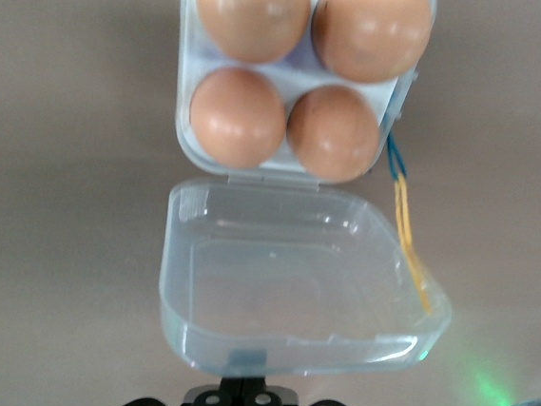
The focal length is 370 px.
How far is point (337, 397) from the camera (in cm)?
42.4
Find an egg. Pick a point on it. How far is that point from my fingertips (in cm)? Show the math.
Where the fingertips would meet: pixel (247, 371), depth ≈ 16.4 cm
Egg: pixel (368, 40), depth ≈ 14.4 cm
Ahead = object depth - fingertip depth = 14.4 - 16.4 = -2.0 cm
Right of the fingertips ≈ 4.9 cm
Down from the fingertips ≈ -13.8 cm
Total distance = √(ahead² + right² + down²) = √((-2.0)² + 4.9² + (-13.8)²) = 14.8 cm
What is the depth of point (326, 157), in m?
0.181
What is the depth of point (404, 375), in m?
0.418
